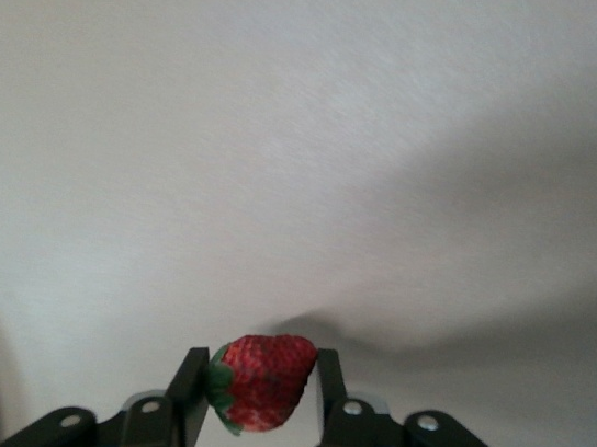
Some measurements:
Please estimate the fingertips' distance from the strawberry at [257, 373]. Around 1.1 inches
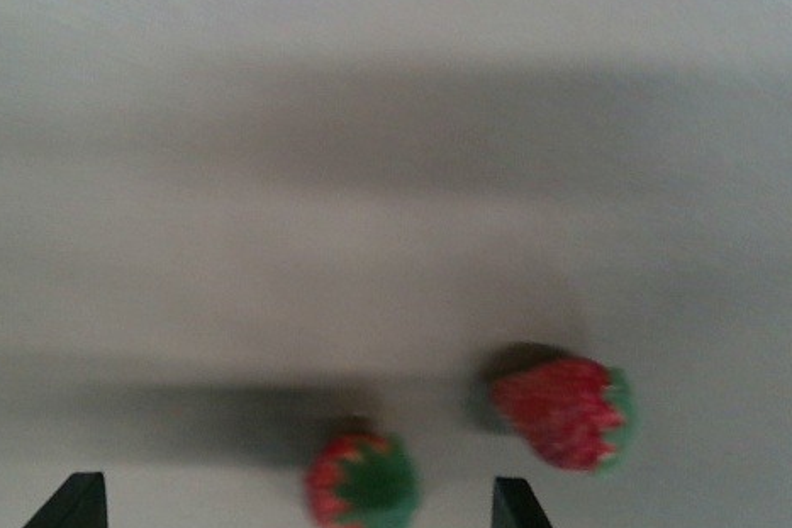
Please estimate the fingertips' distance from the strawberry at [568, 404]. Around 2.7 inches
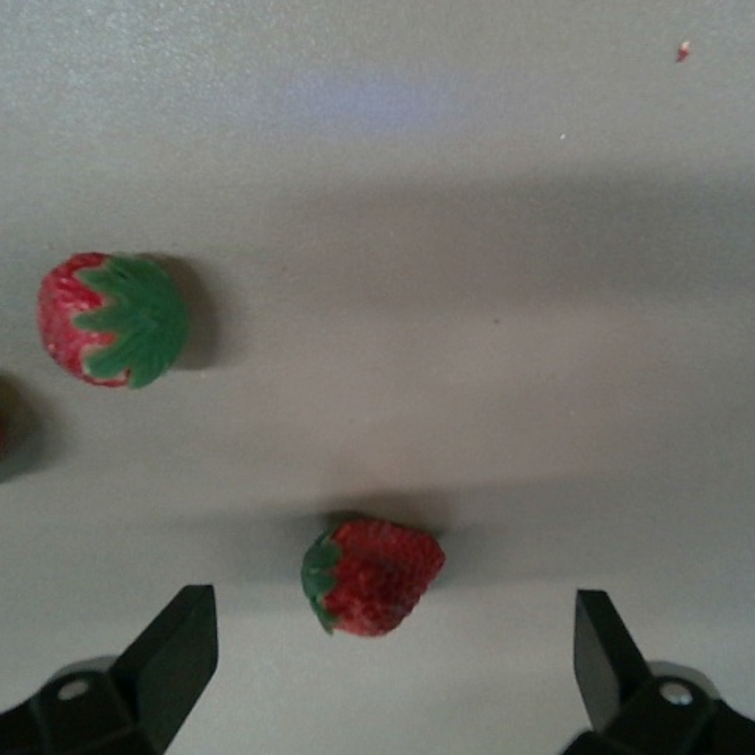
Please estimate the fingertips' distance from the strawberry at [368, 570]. Around 0.5 inches
